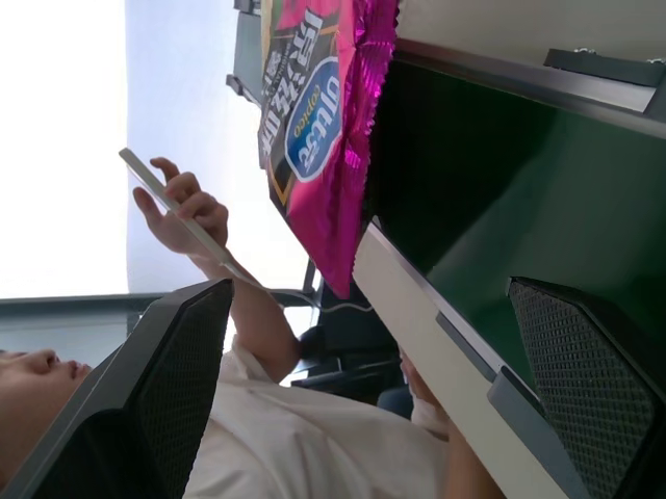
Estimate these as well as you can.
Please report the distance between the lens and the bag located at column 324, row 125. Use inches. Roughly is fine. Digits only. 6
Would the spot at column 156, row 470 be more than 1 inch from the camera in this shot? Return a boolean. True
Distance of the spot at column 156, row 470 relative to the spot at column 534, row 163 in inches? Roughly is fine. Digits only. 5
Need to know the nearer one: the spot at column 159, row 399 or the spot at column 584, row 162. spot at column 159, row 399
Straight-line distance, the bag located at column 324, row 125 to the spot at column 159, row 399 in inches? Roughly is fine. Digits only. 5
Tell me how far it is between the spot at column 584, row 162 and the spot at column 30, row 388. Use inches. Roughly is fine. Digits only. 21
